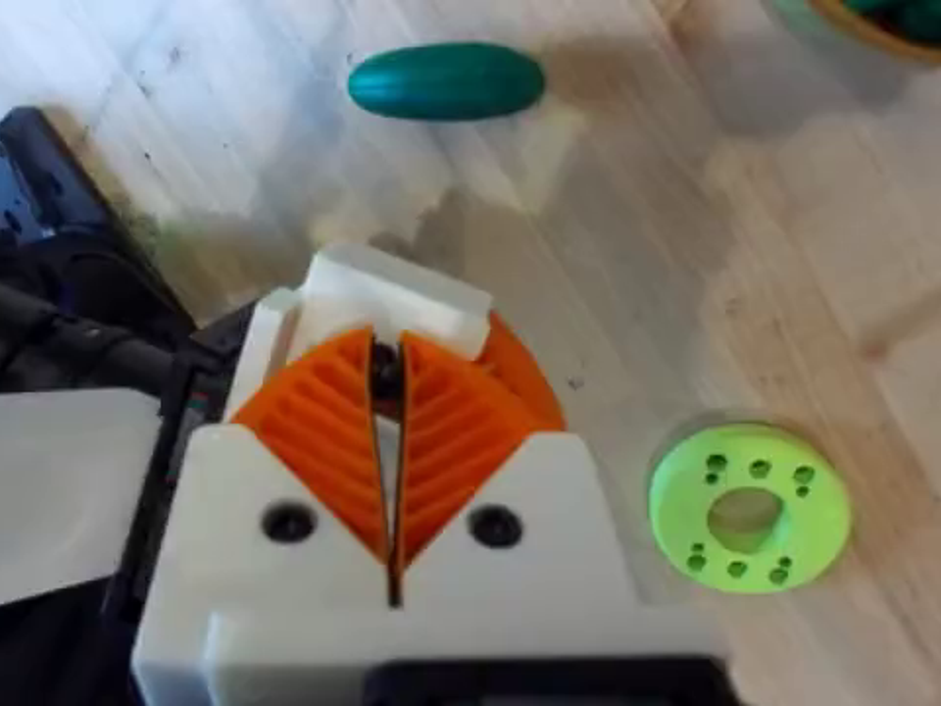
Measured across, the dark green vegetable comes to 1.3 inches.
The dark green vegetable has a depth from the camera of 12.5 inches.
